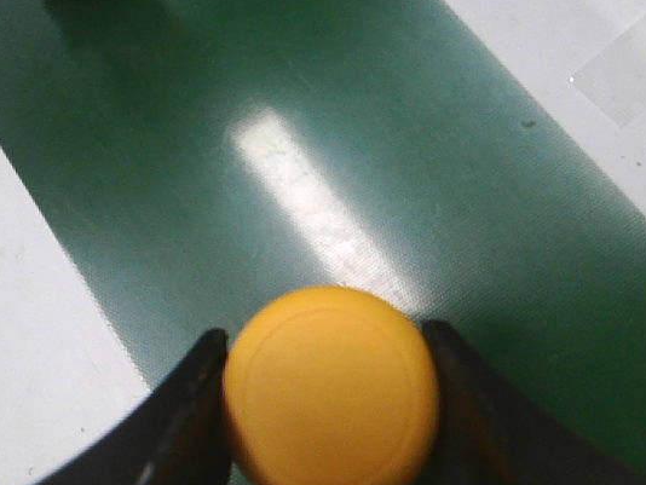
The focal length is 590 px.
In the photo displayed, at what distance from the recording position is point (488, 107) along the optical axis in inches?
7.23

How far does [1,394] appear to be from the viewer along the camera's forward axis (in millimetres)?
266

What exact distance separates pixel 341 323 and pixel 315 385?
11 mm

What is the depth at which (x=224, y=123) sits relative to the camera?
0.642 ft

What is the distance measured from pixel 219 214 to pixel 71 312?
11.7 centimetres

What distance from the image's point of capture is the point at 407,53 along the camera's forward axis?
19.0 centimetres

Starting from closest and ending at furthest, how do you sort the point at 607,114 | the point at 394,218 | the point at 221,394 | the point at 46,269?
the point at 221,394
the point at 394,218
the point at 607,114
the point at 46,269

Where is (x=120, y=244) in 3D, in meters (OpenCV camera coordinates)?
(-0.066, 0.001, 0.194)

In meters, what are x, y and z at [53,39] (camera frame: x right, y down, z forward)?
(-0.096, -0.072, 0.210)

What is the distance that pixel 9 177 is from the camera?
0.28 meters

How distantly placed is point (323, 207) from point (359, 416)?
0.10m

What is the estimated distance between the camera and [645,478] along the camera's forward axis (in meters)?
0.07

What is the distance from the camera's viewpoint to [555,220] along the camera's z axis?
6.90 inches

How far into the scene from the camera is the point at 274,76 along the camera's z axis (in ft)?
0.64

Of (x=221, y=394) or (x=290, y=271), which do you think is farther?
(x=290, y=271)

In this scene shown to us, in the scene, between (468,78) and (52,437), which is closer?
(468,78)

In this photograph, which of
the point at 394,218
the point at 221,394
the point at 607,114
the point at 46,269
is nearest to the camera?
the point at 221,394

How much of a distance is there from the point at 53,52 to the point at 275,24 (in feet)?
0.26

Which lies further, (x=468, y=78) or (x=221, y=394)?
(x=468, y=78)

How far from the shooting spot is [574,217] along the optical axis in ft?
0.57

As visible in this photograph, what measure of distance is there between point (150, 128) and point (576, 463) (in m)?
0.17

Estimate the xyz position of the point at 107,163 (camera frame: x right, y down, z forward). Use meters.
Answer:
(-0.072, -0.026, 0.199)

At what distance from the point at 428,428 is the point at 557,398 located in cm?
8.4
